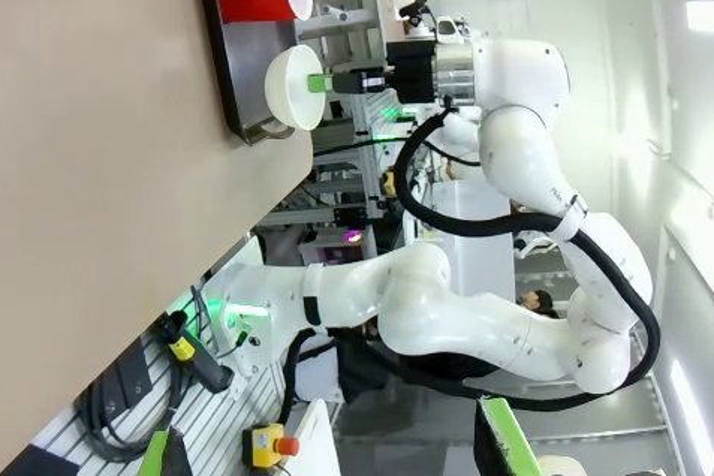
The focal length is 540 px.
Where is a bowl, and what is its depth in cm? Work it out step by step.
Pixel: (295, 107)
Edges: (295, 47), (295, 127)
Size in the image = 127 - 47 = 80 px
True size ~ 11.2 cm
Depth = focal length * true size / size in the image = 540 * 11.2 / 80 = 75.6 cm
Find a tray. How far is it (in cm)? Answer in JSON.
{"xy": [246, 48], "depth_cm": 76.6}
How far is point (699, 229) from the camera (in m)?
2.819
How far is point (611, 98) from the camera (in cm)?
399.0
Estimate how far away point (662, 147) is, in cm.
330.6
